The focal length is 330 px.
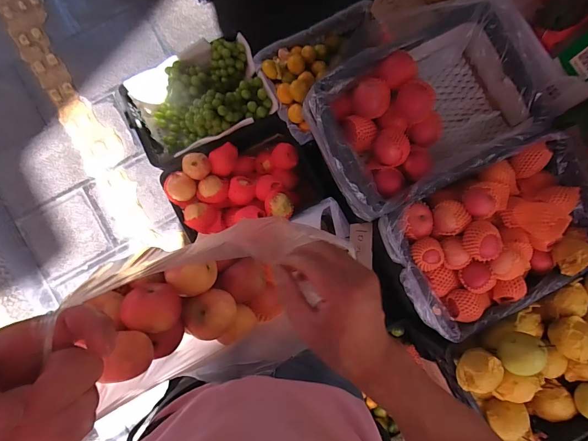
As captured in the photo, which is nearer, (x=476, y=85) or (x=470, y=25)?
(x=470, y=25)

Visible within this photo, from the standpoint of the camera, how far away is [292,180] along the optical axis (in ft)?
4.111

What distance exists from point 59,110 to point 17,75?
8.70 inches

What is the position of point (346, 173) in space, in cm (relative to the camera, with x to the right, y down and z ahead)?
(13.0, -11.1, 78.4)

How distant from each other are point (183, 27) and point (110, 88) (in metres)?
0.421

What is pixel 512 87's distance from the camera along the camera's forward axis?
820 mm

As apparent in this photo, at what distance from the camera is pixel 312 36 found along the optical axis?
1212 mm

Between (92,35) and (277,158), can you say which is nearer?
(277,158)

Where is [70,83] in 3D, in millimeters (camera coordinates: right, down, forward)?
(-945, -580, 1509)

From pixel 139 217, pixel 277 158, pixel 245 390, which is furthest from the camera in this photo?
pixel 139 217

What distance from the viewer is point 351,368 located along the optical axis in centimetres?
26.6

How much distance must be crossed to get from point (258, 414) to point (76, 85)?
1676 millimetres

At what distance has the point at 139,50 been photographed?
1518mm

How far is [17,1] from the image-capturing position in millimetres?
1550

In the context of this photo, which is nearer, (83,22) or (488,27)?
(488,27)

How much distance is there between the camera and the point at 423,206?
0.763 m

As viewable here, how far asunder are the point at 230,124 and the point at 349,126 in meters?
0.485

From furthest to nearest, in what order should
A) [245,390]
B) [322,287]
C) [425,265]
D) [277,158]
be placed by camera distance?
[277,158]
[425,265]
[245,390]
[322,287]

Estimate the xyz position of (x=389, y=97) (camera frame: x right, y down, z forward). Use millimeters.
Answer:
(235, -294, 786)

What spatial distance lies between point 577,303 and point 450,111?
23.64 inches

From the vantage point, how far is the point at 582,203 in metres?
0.818

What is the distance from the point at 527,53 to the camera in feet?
2.657

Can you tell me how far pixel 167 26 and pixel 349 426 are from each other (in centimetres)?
170.3
